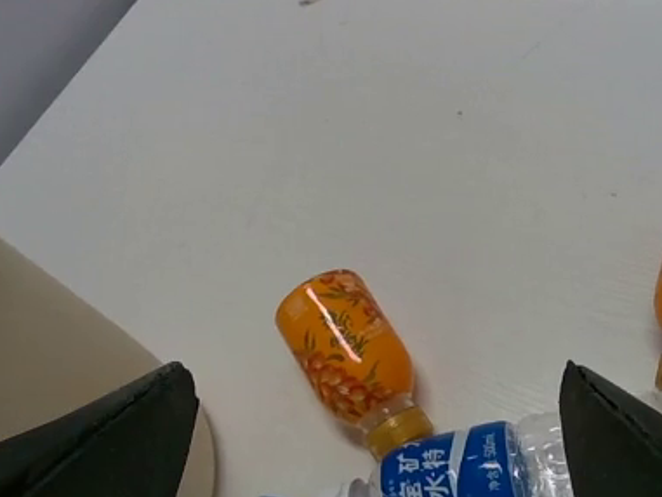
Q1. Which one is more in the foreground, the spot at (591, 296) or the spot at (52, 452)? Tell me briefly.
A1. Looks like the spot at (52, 452).

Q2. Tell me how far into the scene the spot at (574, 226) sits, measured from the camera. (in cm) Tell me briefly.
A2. That's 45.1 centimeters.

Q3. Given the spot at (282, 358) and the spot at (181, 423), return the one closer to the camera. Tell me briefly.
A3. Going with the spot at (181, 423).

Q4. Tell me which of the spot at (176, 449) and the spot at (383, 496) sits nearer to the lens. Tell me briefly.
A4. Should be the spot at (176, 449).

